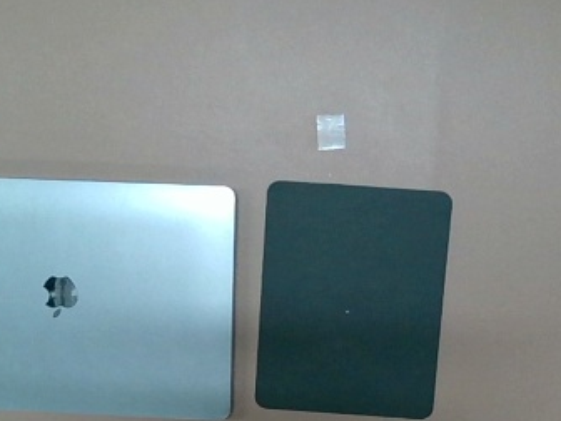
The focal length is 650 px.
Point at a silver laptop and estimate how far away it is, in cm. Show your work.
Location: (55, 296)
Edges: (59, 412), (67, 181)
Apparent span = sqrt((67 - 59)^2 + (412 - 181)^2) = 231 px
Physical span: about 20.7 cm
Distance = focal length * physical span / apparent span = 650 * 20.7 / 231 = 58.2 cm
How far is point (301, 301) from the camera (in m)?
0.576
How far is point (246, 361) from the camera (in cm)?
58.4
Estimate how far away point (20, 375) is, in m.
0.580
